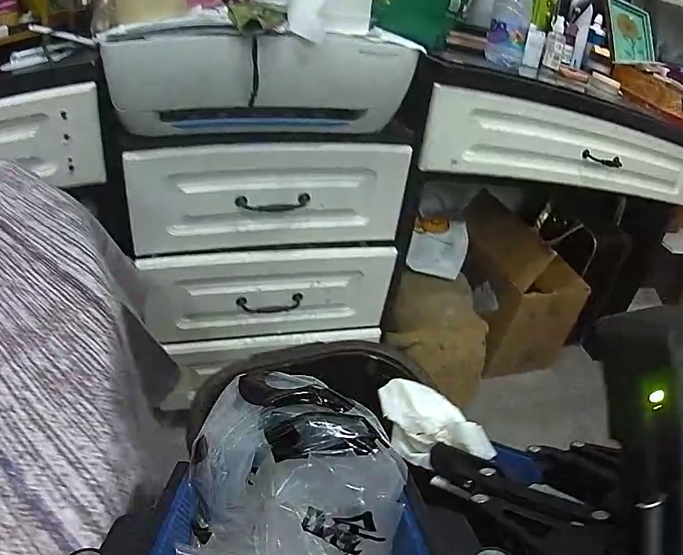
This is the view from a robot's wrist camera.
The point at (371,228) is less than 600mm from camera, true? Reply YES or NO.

NO

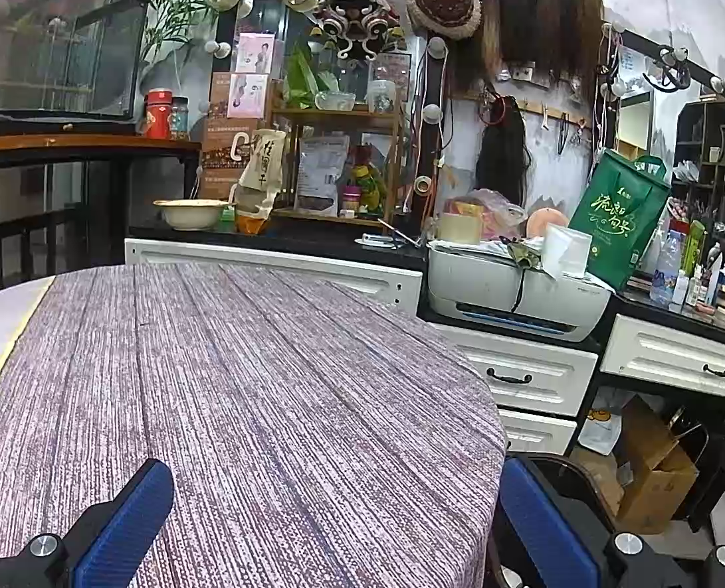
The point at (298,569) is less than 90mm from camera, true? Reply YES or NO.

NO

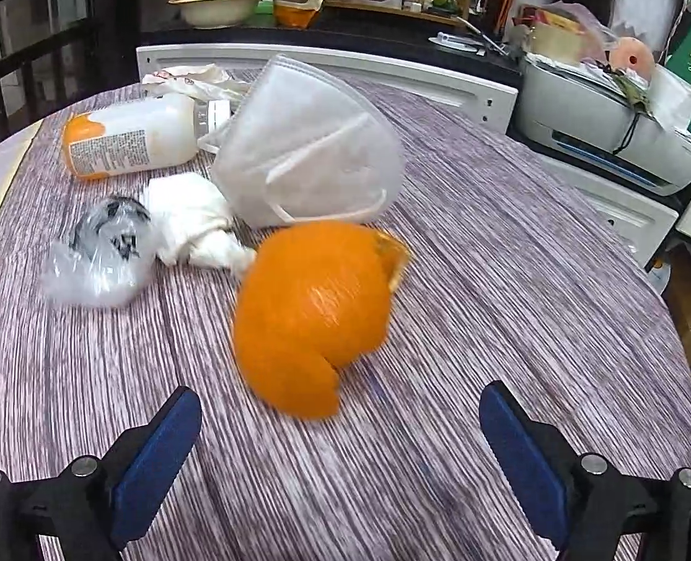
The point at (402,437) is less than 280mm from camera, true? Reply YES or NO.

YES

